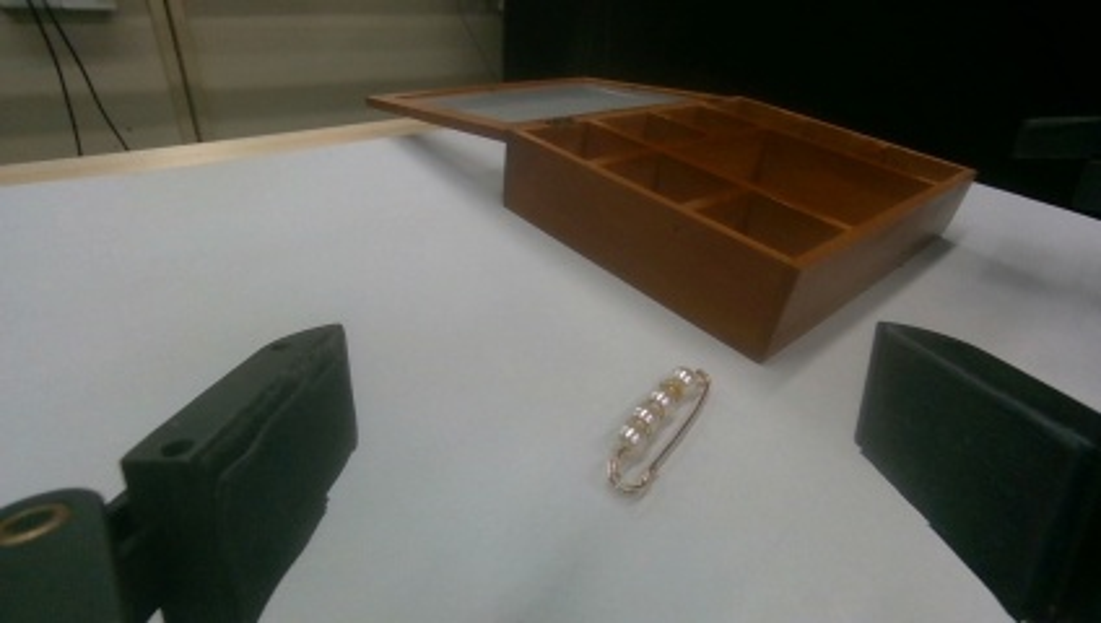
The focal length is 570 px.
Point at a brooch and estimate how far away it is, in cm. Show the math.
Location: (660, 429)
Endpoints: (632, 412), (678, 442)
Size in the image = sqrt((678 - 632)**2 + (442 - 412)**2) = 55 px
Physical size ~ 2.0 cm
Depth = focal length * physical size / size in the image = 570 * 2.0 / 55 = 20.7 cm
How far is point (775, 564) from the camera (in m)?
0.177
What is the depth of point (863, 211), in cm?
38.2
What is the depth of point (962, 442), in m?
0.073
